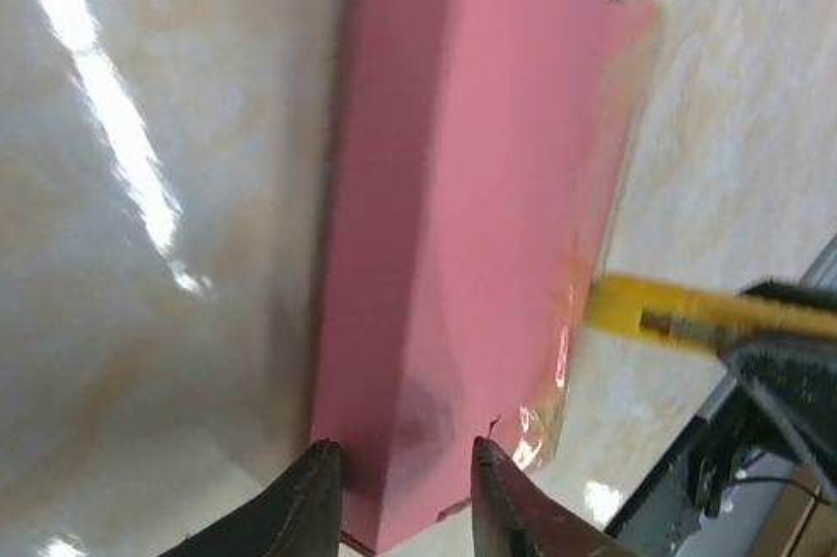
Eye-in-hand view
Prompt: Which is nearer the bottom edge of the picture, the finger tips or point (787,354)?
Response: The finger tips are closer to the bottom edge than point (787,354).

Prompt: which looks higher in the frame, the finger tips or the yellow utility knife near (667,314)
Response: In the frame, the yellow utility knife near (667,314) appears higher than the finger tips.

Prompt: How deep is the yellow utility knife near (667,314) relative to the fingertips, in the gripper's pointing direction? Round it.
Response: Around 0.05 m forward.

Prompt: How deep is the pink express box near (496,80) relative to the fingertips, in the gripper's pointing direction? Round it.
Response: Around 0.04 m forward.

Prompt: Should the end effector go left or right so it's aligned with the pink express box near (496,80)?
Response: right

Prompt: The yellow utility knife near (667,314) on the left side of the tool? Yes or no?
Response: No

